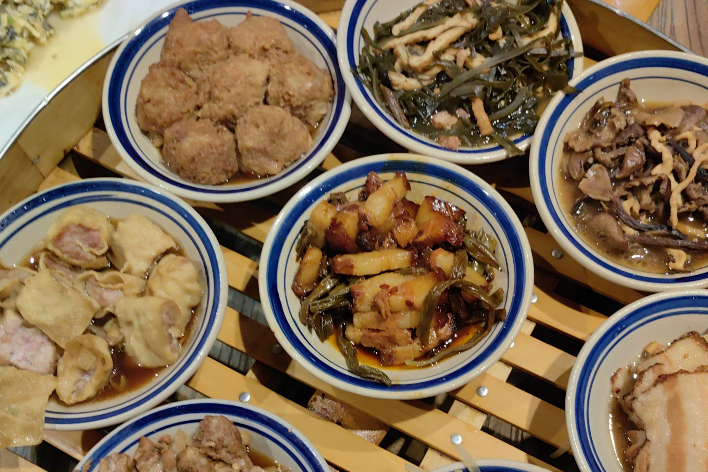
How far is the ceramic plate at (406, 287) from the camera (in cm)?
50.6
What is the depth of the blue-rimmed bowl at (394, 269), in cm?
50.6
